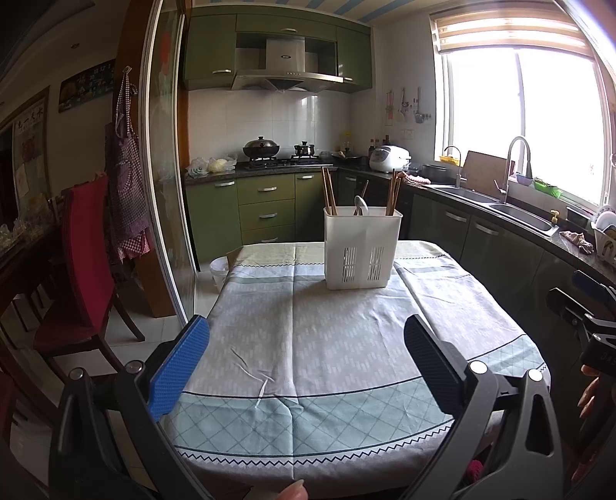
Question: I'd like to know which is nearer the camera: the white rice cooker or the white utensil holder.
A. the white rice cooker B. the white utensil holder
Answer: B

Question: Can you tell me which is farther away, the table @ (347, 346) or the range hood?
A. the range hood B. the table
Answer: A

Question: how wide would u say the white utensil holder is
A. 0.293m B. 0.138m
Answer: B

